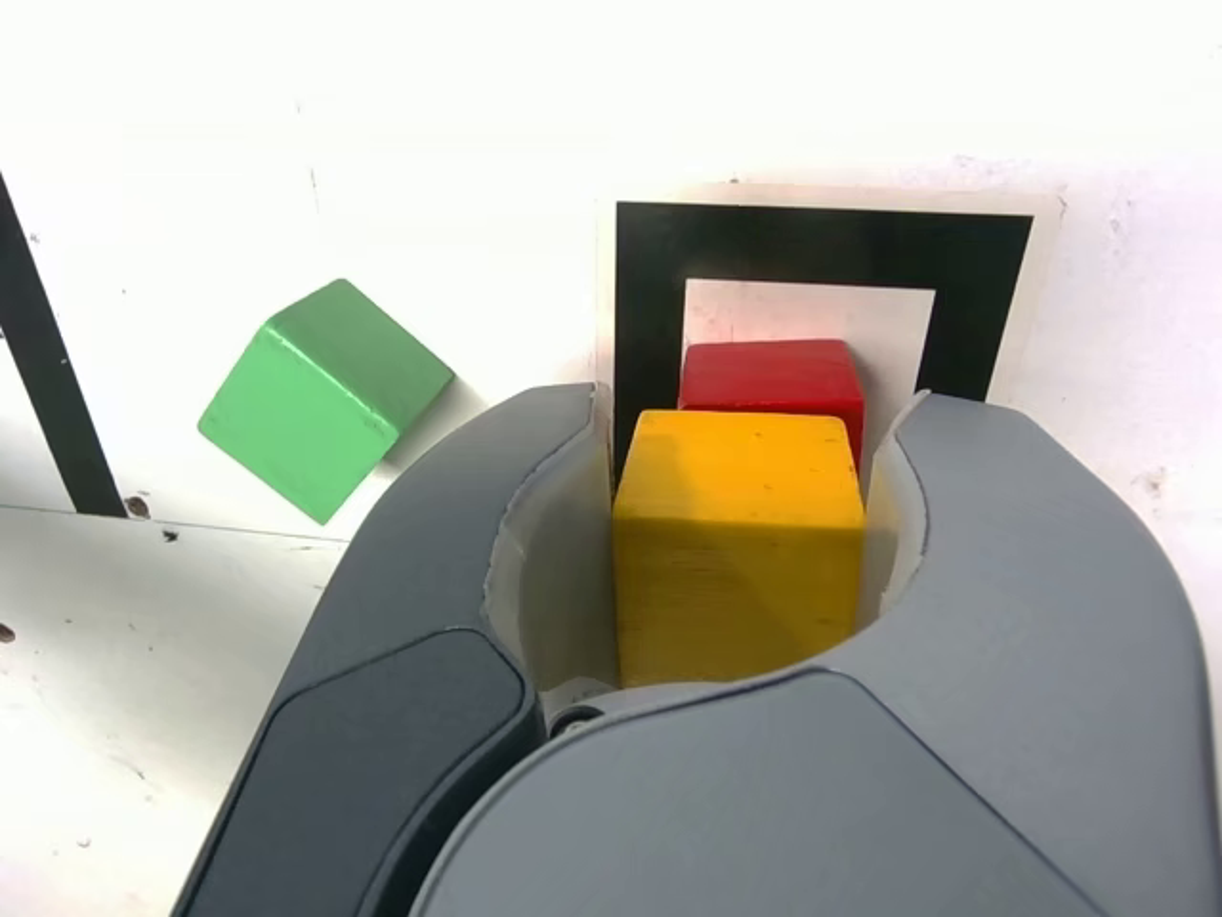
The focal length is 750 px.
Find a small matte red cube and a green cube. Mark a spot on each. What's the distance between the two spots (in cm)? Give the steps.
Small matte red cube: at (766, 377), depth ≈ 16.8 cm
Green cube: at (333, 381), depth ≈ 17.3 cm
Offset across the image ≈ 9.9 cm
Depth offset = 17.3 - 16.8 = 0.5 cm
Straight-line distance = √(offset across the image² + depth offset²) = √(9.9² + 0.5²) = 9.9 cm
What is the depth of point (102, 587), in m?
0.274
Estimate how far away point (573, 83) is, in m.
0.172
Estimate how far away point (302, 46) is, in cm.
17.7
